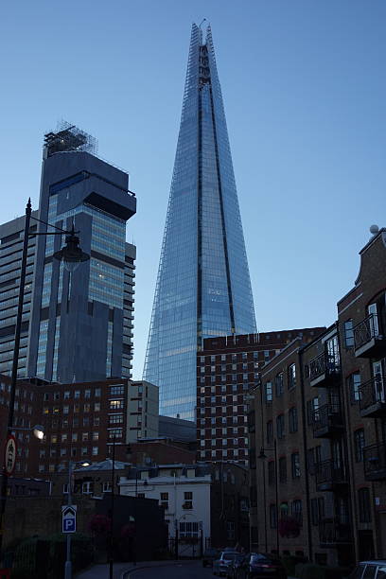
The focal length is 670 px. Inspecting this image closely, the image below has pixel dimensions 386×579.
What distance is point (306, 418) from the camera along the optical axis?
49.3 metres

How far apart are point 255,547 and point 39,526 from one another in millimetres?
20999

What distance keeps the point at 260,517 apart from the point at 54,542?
24170 mm

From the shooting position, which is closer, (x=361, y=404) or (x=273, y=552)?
(x=361, y=404)

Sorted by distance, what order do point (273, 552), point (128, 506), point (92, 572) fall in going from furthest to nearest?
point (128, 506) → point (273, 552) → point (92, 572)

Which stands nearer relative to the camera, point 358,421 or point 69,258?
point 69,258

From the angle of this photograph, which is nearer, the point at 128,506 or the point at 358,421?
the point at 358,421

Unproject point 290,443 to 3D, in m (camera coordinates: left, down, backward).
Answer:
(-7.61, 11.94, -52.34)

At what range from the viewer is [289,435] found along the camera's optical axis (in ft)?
173

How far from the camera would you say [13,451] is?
811 inches

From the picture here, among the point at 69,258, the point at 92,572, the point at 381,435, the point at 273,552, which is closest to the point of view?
the point at 69,258

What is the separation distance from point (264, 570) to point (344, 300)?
53.3 feet

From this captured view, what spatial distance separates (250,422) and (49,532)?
871 inches

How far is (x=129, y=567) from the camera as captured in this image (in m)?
56.5

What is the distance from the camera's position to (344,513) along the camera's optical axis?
140 ft

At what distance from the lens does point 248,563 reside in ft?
121

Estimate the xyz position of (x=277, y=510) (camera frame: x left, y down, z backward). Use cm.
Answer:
(-675, 1760, -5369)

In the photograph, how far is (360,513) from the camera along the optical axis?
38594 mm

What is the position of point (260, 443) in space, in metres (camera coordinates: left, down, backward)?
(-6.12, 13.90, -60.94)

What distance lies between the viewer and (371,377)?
3644 centimetres

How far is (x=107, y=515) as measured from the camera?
6234 centimetres

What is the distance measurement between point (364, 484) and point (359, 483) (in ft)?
2.43

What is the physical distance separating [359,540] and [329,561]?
5.41 m
